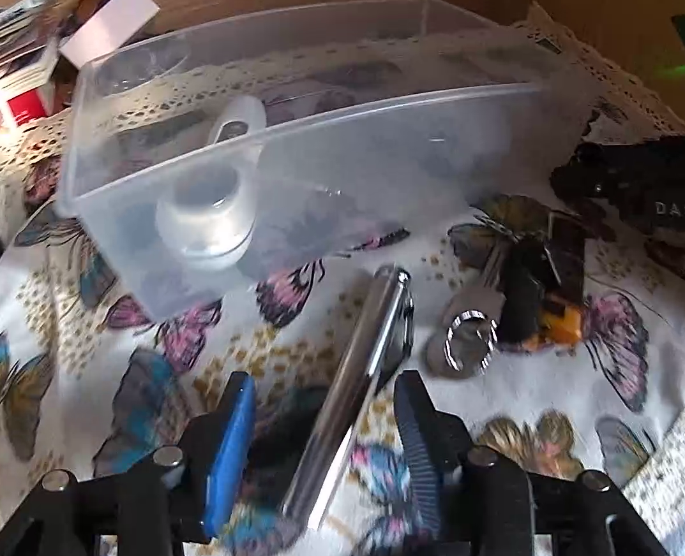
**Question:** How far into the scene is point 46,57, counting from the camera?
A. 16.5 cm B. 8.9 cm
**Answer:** A

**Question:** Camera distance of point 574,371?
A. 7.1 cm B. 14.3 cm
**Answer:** B

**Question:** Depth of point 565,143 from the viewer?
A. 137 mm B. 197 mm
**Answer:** B

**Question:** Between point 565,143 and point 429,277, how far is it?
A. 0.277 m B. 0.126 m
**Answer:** B

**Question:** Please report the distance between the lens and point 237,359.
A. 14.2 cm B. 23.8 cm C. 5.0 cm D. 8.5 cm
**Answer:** A

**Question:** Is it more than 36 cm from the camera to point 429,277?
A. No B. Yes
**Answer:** A

